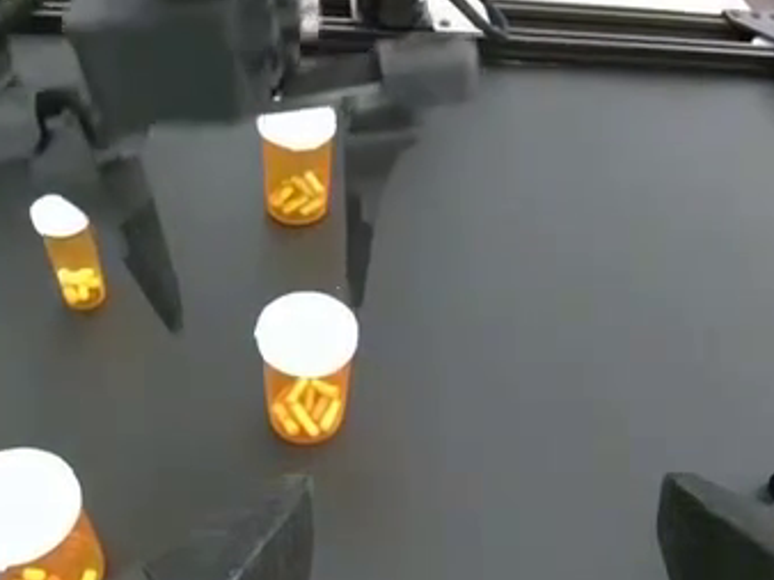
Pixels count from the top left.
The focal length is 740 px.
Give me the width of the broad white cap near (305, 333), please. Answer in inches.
That'd be about 2 in.
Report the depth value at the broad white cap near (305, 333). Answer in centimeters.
Estimated at 33 cm.
